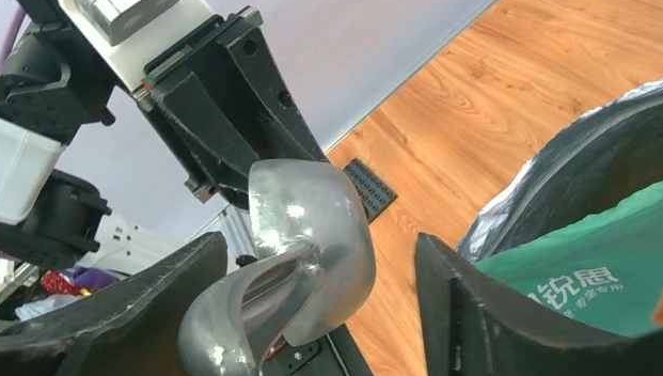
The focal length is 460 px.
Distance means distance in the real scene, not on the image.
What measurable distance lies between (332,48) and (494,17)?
30.3 cm

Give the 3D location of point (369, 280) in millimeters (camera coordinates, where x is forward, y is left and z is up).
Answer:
(179, -15, -36)

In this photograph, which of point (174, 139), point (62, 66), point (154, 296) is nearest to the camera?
point (154, 296)

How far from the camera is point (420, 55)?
37.35 inches

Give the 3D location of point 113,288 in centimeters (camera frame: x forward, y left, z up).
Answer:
(9.7, 4.6, -2.1)

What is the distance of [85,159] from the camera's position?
0.785 m

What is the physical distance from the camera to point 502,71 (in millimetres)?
766

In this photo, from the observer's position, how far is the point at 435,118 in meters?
0.793

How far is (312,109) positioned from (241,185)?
2.209ft

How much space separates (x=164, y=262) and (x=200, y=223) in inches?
35.02

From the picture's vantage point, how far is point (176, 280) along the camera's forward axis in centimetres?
10.5

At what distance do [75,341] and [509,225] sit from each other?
22.8cm

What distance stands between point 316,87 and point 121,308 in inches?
32.92

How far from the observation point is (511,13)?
32.34 inches

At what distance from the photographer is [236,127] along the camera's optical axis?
256 millimetres

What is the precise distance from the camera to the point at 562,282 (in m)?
0.261

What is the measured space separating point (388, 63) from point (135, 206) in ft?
1.883

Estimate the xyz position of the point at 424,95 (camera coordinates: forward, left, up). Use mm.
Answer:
(835, -170, 168)

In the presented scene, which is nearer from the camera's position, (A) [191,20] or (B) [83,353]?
(B) [83,353]

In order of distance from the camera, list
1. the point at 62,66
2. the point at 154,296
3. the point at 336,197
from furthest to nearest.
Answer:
the point at 62,66
the point at 336,197
the point at 154,296

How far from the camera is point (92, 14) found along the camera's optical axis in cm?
19.3

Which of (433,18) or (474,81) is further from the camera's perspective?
(433,18)

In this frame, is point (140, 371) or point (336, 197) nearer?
point (140, 371)
